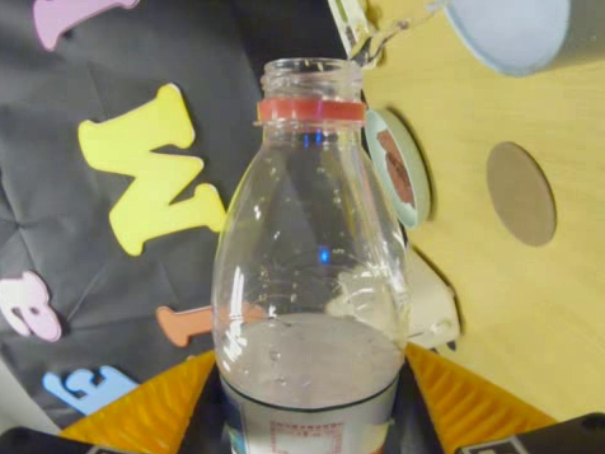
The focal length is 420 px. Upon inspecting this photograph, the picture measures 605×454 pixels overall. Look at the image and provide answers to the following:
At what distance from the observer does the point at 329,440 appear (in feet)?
0.346

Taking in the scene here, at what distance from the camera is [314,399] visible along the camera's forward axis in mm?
102

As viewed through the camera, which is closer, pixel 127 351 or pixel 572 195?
pixel 572 195

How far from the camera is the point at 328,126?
10.4 cm

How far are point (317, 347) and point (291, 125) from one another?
66 mm

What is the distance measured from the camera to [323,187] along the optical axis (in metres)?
0.104

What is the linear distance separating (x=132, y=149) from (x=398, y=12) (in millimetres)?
654

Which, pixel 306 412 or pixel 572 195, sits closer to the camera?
pixel 306 412

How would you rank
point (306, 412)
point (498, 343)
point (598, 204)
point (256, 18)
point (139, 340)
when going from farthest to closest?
point (139, 340), point (256, 18), point (498, 343), point (598, 204), point (306, 412)

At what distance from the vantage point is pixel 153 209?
2.961 feet

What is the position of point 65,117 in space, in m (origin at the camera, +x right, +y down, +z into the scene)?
(-0.565, -0.283, 0.843)

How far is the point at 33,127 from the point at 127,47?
0.346 m

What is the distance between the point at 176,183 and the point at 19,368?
105.4cm

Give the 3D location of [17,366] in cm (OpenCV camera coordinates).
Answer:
(-101.1, 60.8, 115.9)

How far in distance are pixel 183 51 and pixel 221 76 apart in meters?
0.109

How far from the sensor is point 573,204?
29.4cm

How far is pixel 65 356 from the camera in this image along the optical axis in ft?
3.614

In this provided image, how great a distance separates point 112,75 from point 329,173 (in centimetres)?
89.6

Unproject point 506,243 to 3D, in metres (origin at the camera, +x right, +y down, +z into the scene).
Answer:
(0.237, 0.027, 0.445)

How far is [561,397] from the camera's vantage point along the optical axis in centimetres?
40.3

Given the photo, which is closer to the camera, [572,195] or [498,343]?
[572,195]

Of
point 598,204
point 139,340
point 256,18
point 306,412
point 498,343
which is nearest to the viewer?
point 306,412

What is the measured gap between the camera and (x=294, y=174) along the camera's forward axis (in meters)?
0.104
